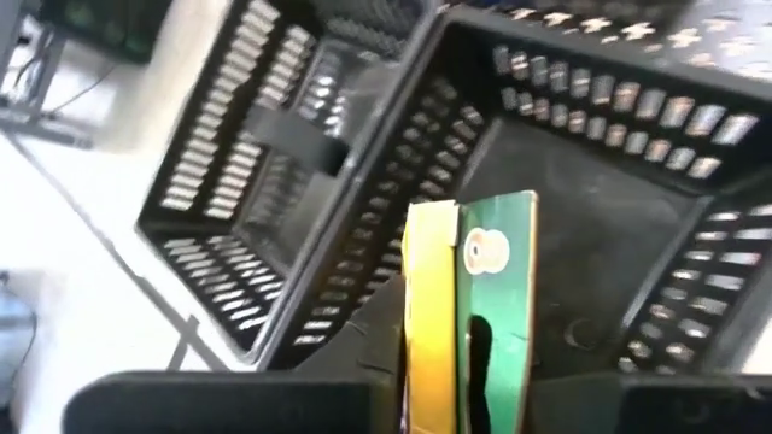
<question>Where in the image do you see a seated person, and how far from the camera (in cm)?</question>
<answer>Not in view.</answer>
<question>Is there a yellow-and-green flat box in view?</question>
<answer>Yes.</answer>
